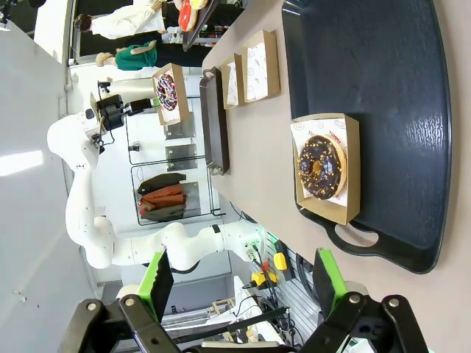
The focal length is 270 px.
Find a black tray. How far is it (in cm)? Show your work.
Position in the image: (207, 93)
Edges: (210, 70), (218, 174)
Size in pixels = √((218 − 210)² + (174 − 70)²) = 104 px
Actual size ≈ 41.1 cm
Depth = focal length × actual size / size in pixels = 270 × 41.1 / 104 = 106.7 cm
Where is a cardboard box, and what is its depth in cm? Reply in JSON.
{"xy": [167, 117], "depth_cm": 65.2}
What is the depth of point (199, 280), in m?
4.636
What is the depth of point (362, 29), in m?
0.276
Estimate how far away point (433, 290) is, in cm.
22.9
